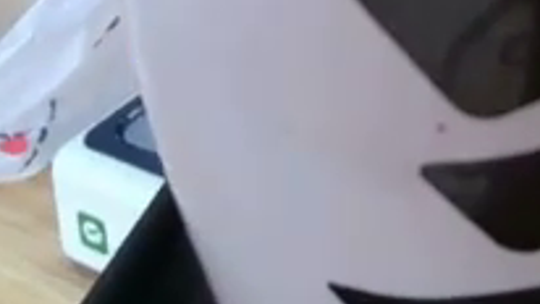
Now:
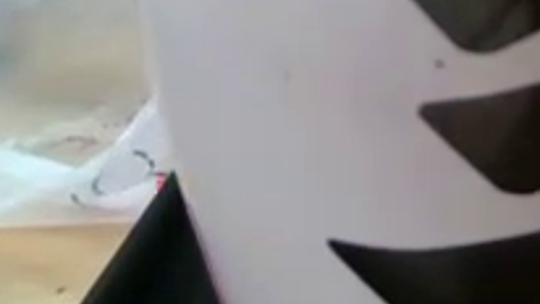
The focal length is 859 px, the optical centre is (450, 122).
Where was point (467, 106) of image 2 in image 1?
moved
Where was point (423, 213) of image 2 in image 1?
moved
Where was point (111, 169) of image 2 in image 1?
out of view
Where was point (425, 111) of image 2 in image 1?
moved
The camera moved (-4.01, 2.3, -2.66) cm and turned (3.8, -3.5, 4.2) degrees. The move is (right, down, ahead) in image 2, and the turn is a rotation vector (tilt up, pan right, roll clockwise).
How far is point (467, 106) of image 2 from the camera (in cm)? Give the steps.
Same point in image 1: it moved, so can't triangulate
Estimated depth ≈ 5.8 cm
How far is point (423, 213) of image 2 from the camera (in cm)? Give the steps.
Same point in image 1: it moved, so can't triangulate
Estimated depth ≈ 6.3 cm
